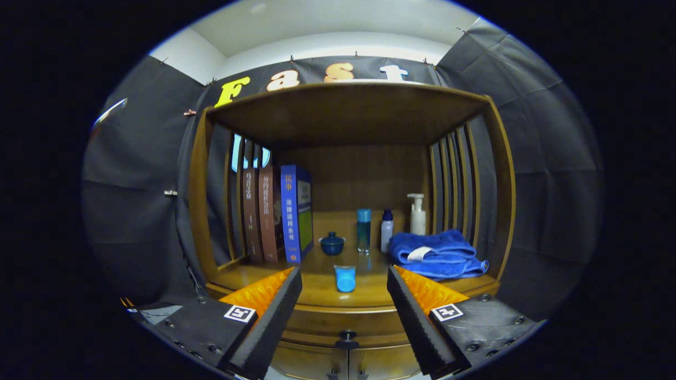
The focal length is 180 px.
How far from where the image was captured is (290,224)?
411 millimetres

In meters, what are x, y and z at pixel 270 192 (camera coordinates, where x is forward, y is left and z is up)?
(0.411, 0.161, -0.005)

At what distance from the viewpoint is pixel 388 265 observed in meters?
0.36

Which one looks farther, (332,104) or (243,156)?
(243,156)

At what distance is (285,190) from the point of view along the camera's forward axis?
415 millimetres

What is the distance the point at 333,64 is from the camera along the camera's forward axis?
38.13 inches

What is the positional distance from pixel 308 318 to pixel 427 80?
1.45 meters

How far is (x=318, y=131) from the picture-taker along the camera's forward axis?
1.436 feet

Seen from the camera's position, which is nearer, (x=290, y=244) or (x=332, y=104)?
(x=332, y=104)

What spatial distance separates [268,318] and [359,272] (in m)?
0.31

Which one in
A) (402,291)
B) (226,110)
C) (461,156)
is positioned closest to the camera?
(402,291)

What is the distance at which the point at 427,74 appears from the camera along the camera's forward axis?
0.91 m

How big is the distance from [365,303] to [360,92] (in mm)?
372

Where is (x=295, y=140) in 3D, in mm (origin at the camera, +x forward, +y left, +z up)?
(495, 122, 165)

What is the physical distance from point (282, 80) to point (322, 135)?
3.065 feet

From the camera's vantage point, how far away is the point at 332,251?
447mm

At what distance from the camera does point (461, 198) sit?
14.29 inches

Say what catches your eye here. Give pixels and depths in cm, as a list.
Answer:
- small white bottle [386, 230]: 45.4 cm
- dark blue lidded cup [332, 244]: 44.2 cm
- folded blue towel [436, 253]: 26.8 cm
- pump bottle [417, 213]: 45.4 cm
- teal bottle [363, 229]: 46.1 cm
- small light blue cup [345, 279]: 26.6 cm
